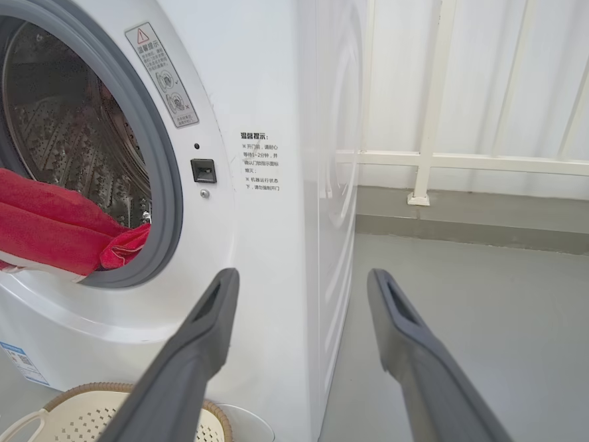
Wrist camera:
Question: Distance of the point at (412, 231) from the lens? I need it in mm.
Answer: 957mm

Question: Check: the point at (322, 309) nearer than 280mm to camera? Reply YES or NO.
Answer: NO

Question: Find the depth of the point at (64, 206). I need it in mm.
Answer: 345mm

Question: Camera distance of the point at (21, 109)? I need it in mm.
Answer: 427mm

Question: Which lies at a shorter distance from the camera: the point at (30, 279) or the point at (331, 17)?
Answer: The point at (331, 17)

Question: Measure the point at (64, 206) to the point at (322, 309), straight line. I need it in mm.
Answer: 303mm

Question: I'd like the distance from the camera to the point at (546, 193). I need it in mm.
Answer: 1000mm

Question: Could you work out the distance between the point at (412, 231) and the point at (331, 17)? I need it in mm.
Answer: 786mm

